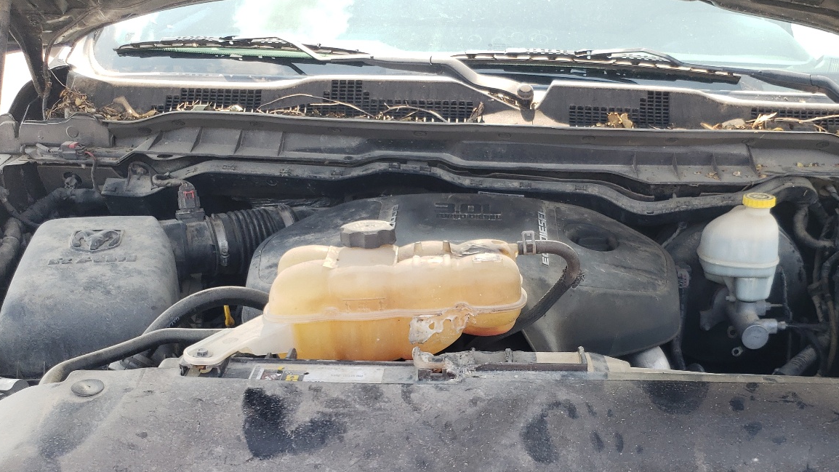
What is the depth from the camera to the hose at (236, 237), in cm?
140.0
